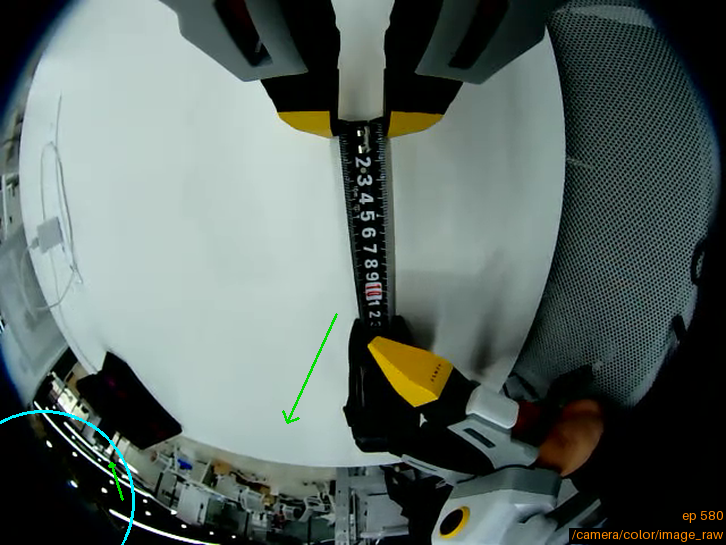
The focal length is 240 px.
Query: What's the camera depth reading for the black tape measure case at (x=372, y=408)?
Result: I'd estimate 13.5 cm.
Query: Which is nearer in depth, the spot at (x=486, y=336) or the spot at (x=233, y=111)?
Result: The nearer one is the spot at (x=233, y=111).
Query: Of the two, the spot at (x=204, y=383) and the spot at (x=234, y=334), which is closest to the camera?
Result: That would be the spot at (x=234, y=334).
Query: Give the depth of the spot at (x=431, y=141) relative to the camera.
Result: It's roughly 12.9 cm from the lens.
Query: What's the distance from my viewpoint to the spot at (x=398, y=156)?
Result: Looks like 13.3 cm.
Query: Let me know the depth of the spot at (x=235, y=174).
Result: It's 13.2 cm away.
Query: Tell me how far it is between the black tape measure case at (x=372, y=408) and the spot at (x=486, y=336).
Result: 12.8 cm or so.
